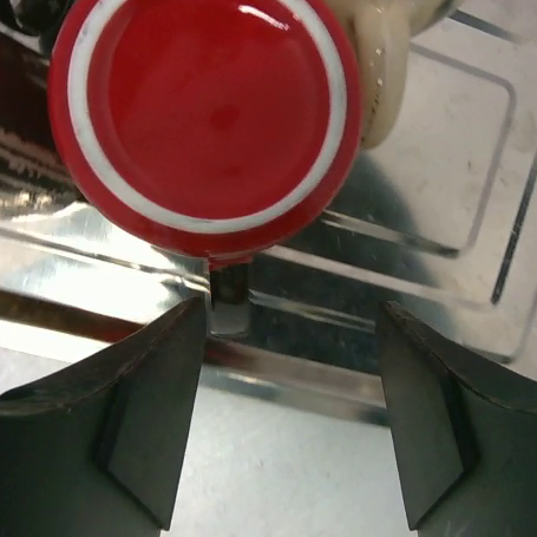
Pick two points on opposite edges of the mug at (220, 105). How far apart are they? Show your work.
True size: about 8.0 cm
Edge pixels: (105, 216), (326, 5)
Size in the image = sqrt((326 - 105)^2 + (216 - 5)^2) = 306 px
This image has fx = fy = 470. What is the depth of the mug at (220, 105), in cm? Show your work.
Depth = focal length * true size / size in the image = 470 * 8.0 / 306 = 12.3 cm
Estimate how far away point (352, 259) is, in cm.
21.5
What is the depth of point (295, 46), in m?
0.122
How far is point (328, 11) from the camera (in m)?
0.124
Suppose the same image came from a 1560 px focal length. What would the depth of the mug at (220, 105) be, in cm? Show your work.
Depth = focal length * true size / size in the image = 1560 * 8.0 / 306 = 40.8 cm
